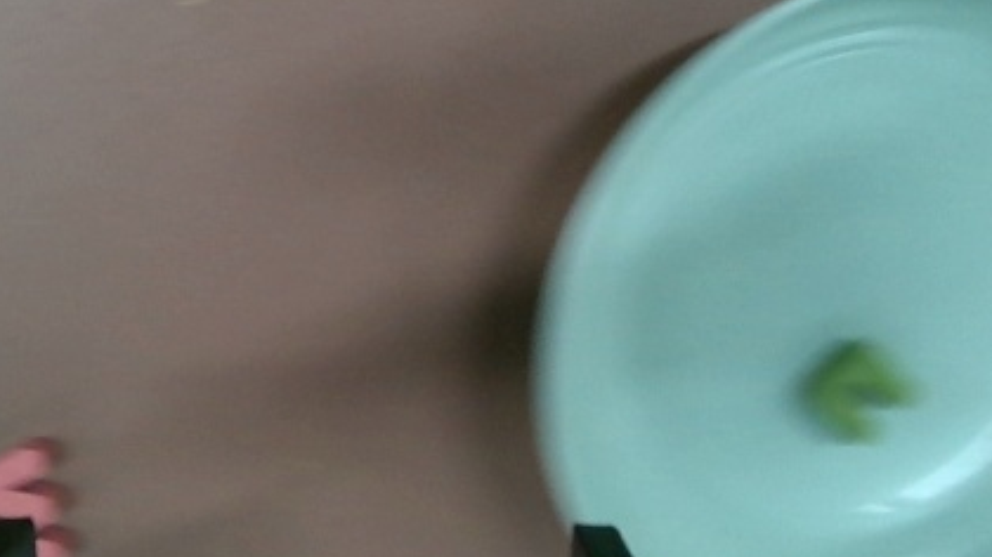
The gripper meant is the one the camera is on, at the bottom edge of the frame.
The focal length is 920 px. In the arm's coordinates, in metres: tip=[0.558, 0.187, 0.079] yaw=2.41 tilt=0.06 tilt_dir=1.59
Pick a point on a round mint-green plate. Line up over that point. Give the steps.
Round mint-green plate: pixel (882, 164)
Spot straight below the gripper: (316, 380)
Offset right in the image ≈ 0.152 m
Offset up in the image ≈ 0.058 m
Image right, in the arm's axes = (cos(yaw), sin(yaw)) = (cos(2.41), sin(2.41)) = (-0.744, 0.668)
Image up, in the arm's axes = (-sin(yaw), cos(yaw)) = (-0.668, -0.744)
Move = offset right · image right + offset up · image up = 0.152 · (-0.744, 0.668) + 0.058 · (-0.668, -0.744) = (-0.152, 0.058) m
Goal = tip + move = (0.558, 0.187) + (-0.152, 0.058) = (0.406, 0.245) m
Distance to move = √((-0.152)² + 0.058²) = 0.163 m
Lined up before moving (within 0.02 m)? 0.163 ≥ 0.02, so no
